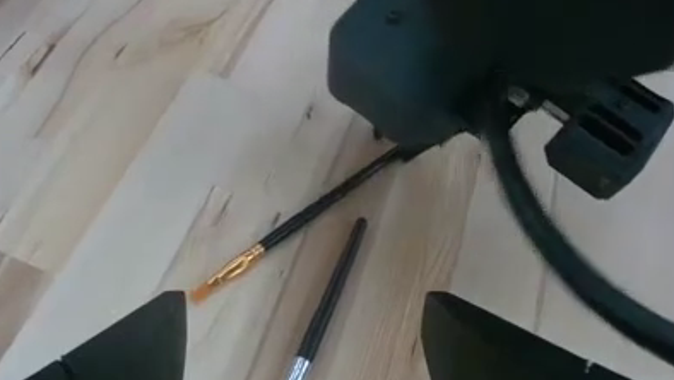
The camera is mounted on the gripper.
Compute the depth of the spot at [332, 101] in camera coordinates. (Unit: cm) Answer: around 33.4 cm
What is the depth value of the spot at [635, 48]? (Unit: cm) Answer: around 14.1 cm
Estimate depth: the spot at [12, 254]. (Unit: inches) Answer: around 9.4 in
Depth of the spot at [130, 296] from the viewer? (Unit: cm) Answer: around 24.1 cm
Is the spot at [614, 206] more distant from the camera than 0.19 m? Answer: yes
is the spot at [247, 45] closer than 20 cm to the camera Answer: no
